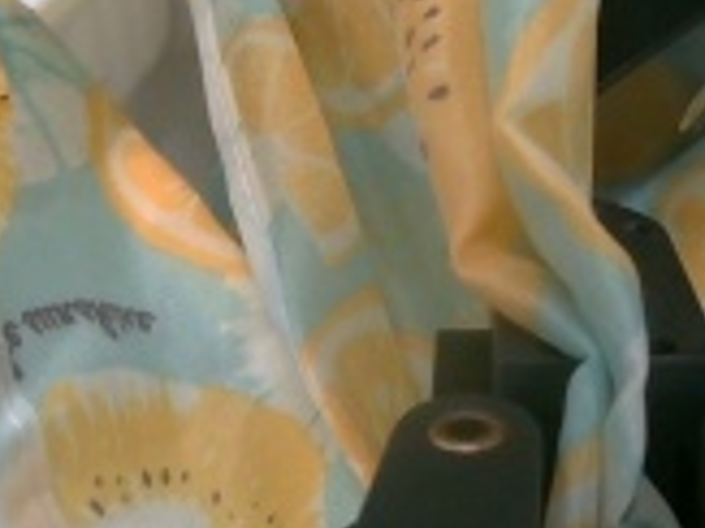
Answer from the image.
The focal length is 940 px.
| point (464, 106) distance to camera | 8.2 cm |
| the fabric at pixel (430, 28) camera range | 8.3 cm |
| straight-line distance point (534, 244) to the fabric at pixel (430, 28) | 2.2 cm |
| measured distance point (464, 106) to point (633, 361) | 2.7 cm |
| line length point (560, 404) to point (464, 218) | 1.8 cm |
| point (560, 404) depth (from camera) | 7.8 cm |
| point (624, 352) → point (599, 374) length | 0.3 cm |
